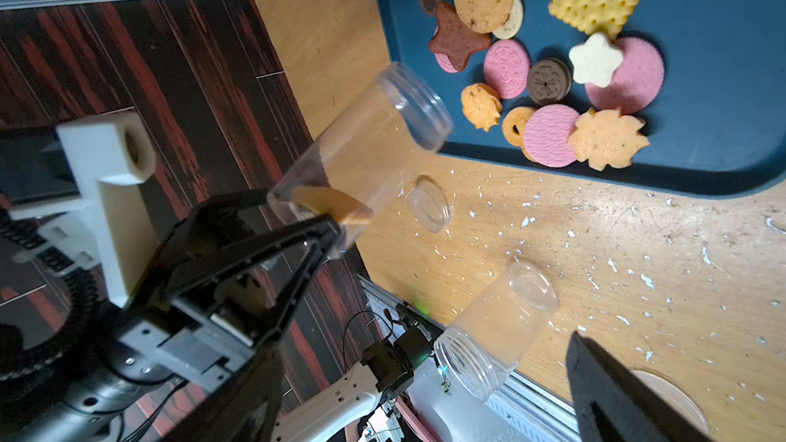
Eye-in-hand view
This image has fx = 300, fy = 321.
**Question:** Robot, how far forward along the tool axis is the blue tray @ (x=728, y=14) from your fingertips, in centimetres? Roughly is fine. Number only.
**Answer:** 10

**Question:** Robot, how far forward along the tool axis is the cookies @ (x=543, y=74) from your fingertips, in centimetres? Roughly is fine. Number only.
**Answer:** 16

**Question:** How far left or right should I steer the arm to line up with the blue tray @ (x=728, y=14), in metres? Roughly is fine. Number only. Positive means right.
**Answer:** +0.15

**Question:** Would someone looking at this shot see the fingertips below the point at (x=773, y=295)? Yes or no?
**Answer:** Yes

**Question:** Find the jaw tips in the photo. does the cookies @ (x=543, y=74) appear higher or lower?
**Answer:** Higher

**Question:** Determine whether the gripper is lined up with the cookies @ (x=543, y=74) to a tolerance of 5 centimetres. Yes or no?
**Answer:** No

